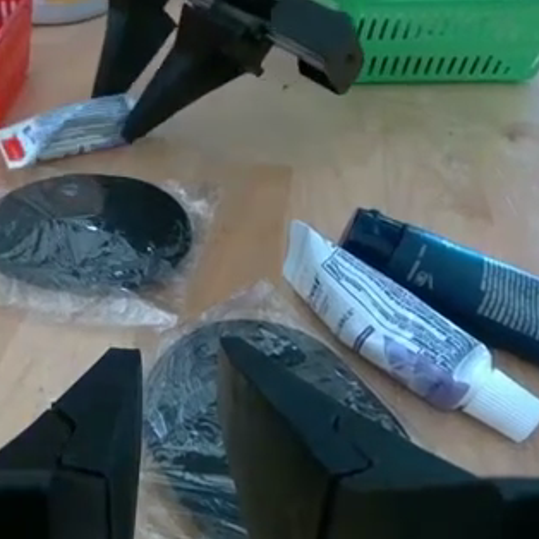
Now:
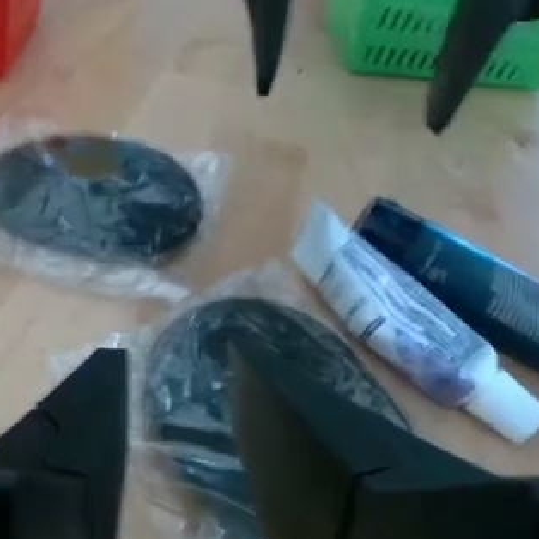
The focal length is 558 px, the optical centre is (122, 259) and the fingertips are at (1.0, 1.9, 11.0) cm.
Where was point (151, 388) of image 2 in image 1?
[147, 417]
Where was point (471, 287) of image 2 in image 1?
[459, 288]
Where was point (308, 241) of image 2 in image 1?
[293, 258]
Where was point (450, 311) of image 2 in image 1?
[439, 315]
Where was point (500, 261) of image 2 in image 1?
[489, 259]
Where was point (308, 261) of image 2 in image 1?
[296, 279]
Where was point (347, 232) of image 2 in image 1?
[330, 246]
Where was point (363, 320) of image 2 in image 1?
[352, 331]
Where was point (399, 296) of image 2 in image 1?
[385, 303]
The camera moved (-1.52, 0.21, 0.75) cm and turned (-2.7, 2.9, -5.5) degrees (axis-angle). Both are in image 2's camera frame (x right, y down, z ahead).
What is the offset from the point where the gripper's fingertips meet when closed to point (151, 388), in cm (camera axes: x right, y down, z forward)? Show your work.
In image 1: (147, 417)
Lens distortion: small
Corrected for the turn = (147, 417) rotated by (2.7, -2.9, 5.5) degrees = (105, 389)
Shift in x = 105 − 151 = -46 px
Pixels from centre = 105 − 122 = -17 px
Depth = (focal length × move right − pixels from centre × move ahead) / shift = (558 × (-1.52) − (-17) × 0.75) / (-46) = (-848.16 − (-12.75)) / (-46) = -835.41 / (-46) = 18.2 cm
Right of the camera = (x − centre x) × depth / focal length = (151 − 122) × 18.2 / 558 = 0.9 cm
Down from the camera = (y − centre y) × depth / focal length = (388 − 259) × 18.2 / 558 = 4.2 cm
Offset = (right, down, depth) − fingertips = (0.9, 4.2, 18.2) − (1.0, 1.9, 11.0) = (-0.1, 2.3, 7.2) cm
Between the fingers? no
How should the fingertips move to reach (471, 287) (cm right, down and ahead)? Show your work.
In image 1: (459, 288)
Lens distortion: small
Corrected for the turn = (459, 288) rotated by (2.7, -2.9, 5.5) degrees = (418, 291)
Shift in x = 418 − 471 = -53 px
Pixels from centre = 418 − 122 = 296 px
Depth = (focal length × move right − pixels from centre × move ahead) / shift = (558 × (-1.52) − 296 × 0.75) / (-53) = (-848.16 − 222) / (-53) = -1070.16 / (-53) = 20.2 cm
Right of the camera = (x − centre x) × depth / focal length = (471 − 122) × 20.2 / 558 = 12.6 cm
Down from the camera = (y − centre y) × depth / focal length = (287 − 259) × 20.2 / 558 = 1.0 cm
Offset = (right, down, depth) − fingertips = (12.6, 1.0, 20.2) − (1.0, 1.9, 11.0) = (11.6, -0.9, 9.2) cm
Between the fingers? no
